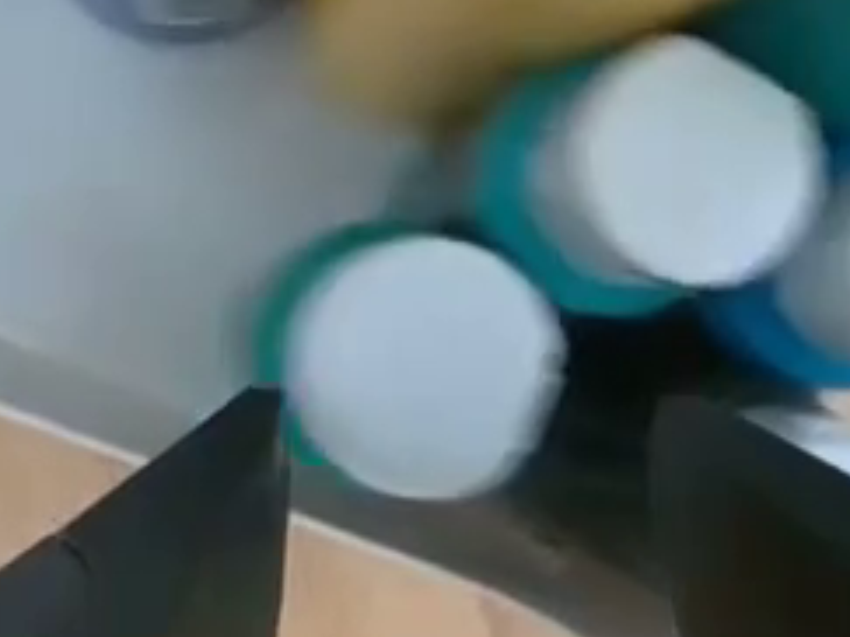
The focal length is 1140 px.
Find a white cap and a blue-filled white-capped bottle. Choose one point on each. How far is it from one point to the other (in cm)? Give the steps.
White cap: at (428, 334), depth ≈ 11.2 cm
Blue-filled white-capped bottle: at (652, 155), depth ≈ 12.0 cm
Difference across the image ≈ 3.1 cm
Depth difference = 12.0 - 11.2 = 0.8 cm
Distance = √(difference across the image² + depth difference²) = √(3.1² + 0.8²) = 3.2 cm
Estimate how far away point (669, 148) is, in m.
0.121
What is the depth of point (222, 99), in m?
0.211
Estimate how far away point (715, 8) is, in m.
0.134
